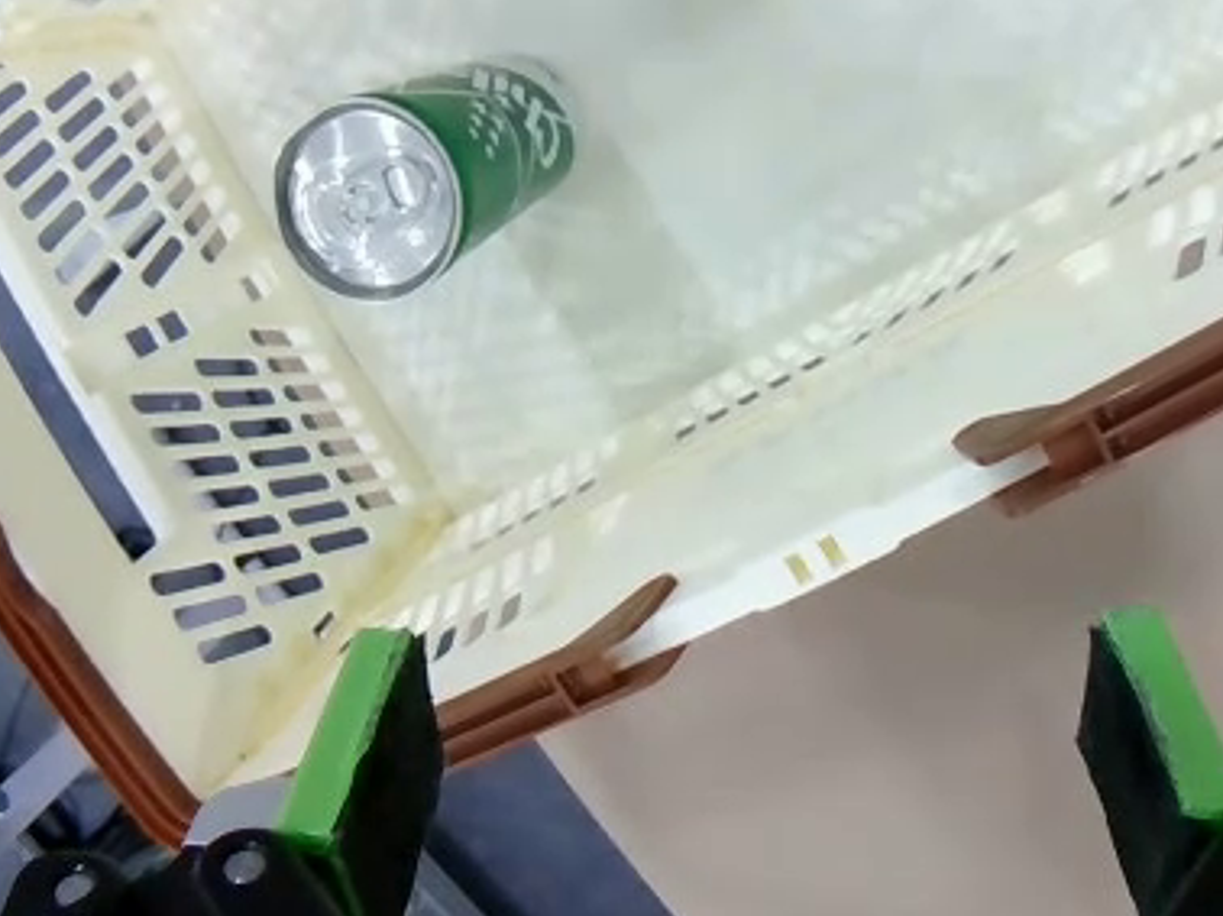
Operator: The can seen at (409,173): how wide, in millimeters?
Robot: around 45 mm
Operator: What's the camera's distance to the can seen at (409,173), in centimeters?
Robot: around 27.6 cm
